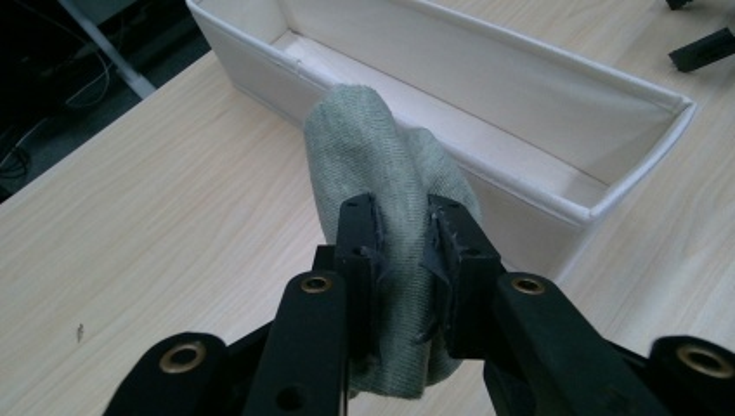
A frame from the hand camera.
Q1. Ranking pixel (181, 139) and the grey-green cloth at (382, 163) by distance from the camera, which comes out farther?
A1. The more distant is pixel (181, 139).

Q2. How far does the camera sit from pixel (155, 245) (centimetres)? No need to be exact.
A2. Around 35 centimetres.

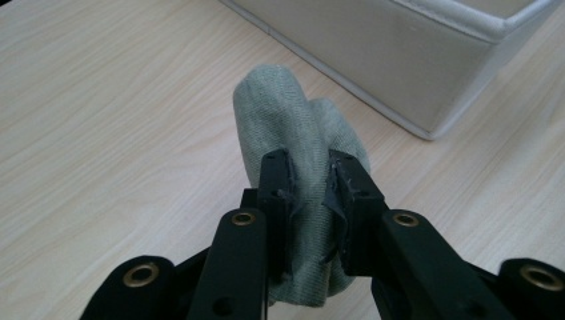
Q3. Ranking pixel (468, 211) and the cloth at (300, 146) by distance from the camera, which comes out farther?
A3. The more distant is pixel (468, 211).

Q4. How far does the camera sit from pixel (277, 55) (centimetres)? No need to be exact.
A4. Around 28 centimetres.

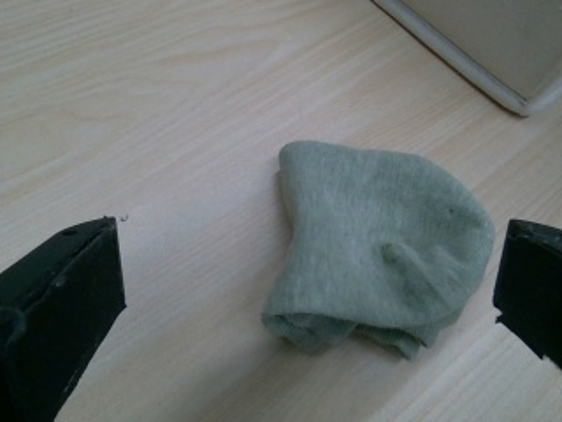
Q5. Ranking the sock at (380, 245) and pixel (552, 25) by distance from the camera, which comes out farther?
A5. The more distant is pixel (552, 25).

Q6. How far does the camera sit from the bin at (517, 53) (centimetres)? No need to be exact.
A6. Around 19 centimetres.

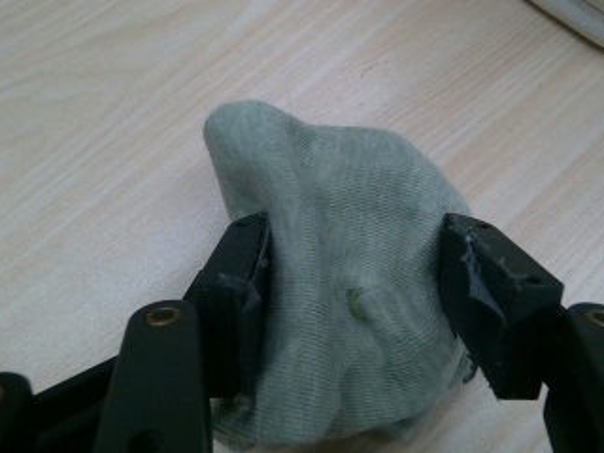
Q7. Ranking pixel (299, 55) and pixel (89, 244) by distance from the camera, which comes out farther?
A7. The more distant is pixel (299, 55).

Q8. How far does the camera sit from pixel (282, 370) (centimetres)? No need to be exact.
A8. Around 8 centimetres.

